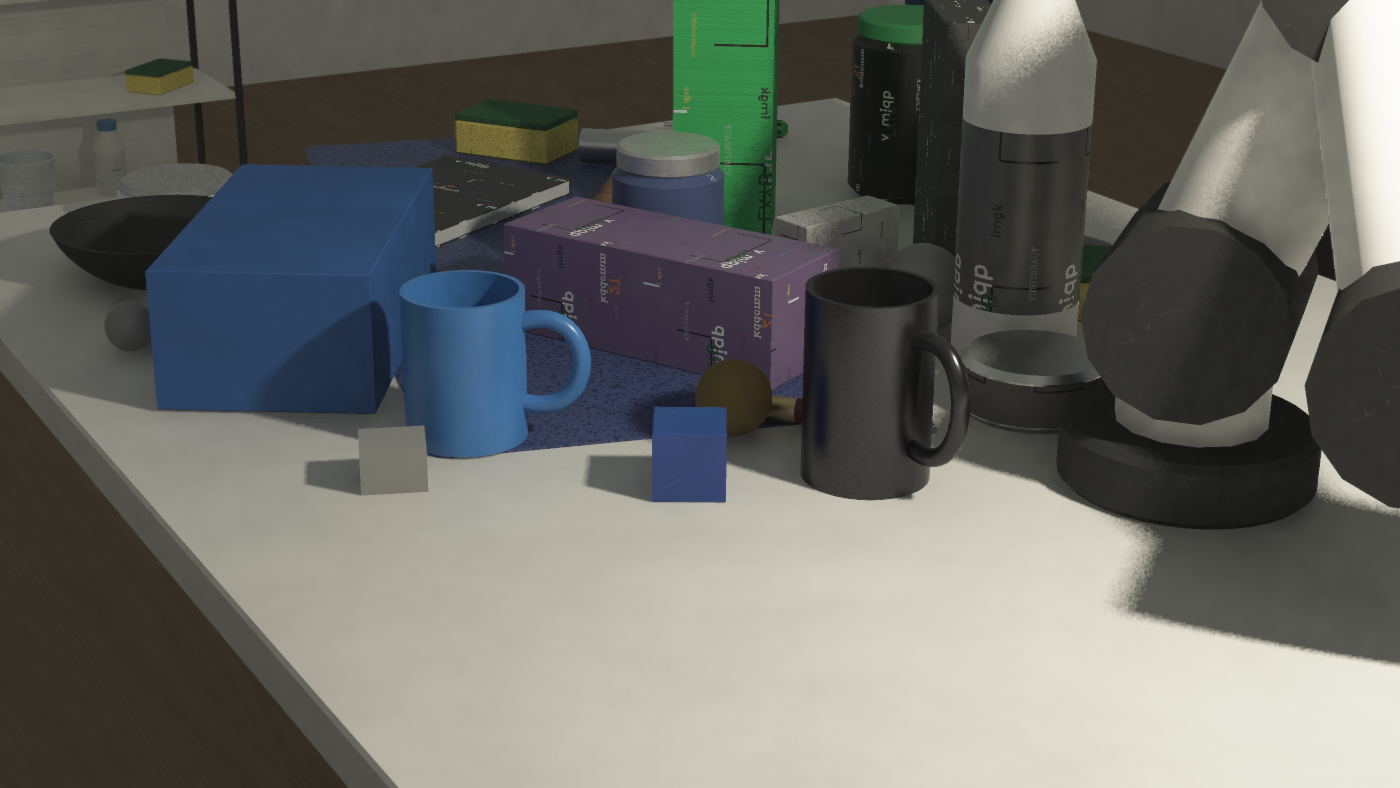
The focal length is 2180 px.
1. what is distance between the ball @ (736,394) and the block @ (393,460)
A) 1.4 in
B) 7.5 in
C) 2.4 in
D) 4.3 in
B)
2. How far is the box @ (290,290) from me, looking through this camera?
A) 47.8 in
B) 28.0 in
A)
3. Determine whether the point at (1041,250) is located at a distance greater than 20 in from the camera.
A) Yes
B) No
A)
4. Depth estimate for the block @ (393,460), please.
A) 91.3 in
B) 44.6 in
B)
5. Tell me if the ball @ (736,394) is beyond 27 in from the camera.
A) Yes
B) No
A)
6. 20 in — is the mug @ (875,384) closer than that to the camera?
A) No
B) Yes
A)
7. Along the viewing direction, how far away is the point at (668,553)?
A) 27.4 in
B) 101.1 in
C) 42.3 in
D) 65.4 in
C)
8. Which sits closer to the camera, the point at (1258,329) or the point at (679,266), in this frame?
A) the point at (679,266)
B) the point at (1258,329)
B)
